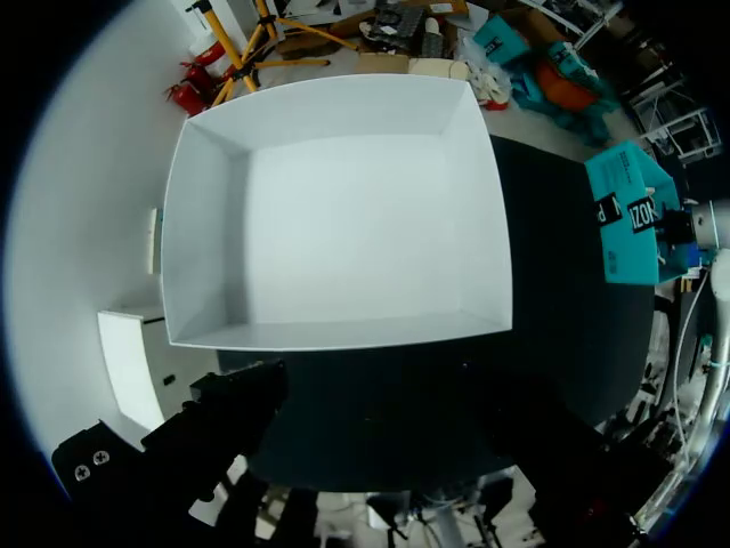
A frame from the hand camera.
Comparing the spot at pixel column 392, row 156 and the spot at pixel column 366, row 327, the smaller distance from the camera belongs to the spot at pixel column 366, row 327.
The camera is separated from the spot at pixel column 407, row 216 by thirty-four centimetres.
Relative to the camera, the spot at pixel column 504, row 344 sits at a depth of thirty-five centimetres.
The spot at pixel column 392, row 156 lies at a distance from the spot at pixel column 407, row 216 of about ten centimetres.
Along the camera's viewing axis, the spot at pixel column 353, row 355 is thirty-four centimetres out.
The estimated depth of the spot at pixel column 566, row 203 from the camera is thirty-five centimetres.
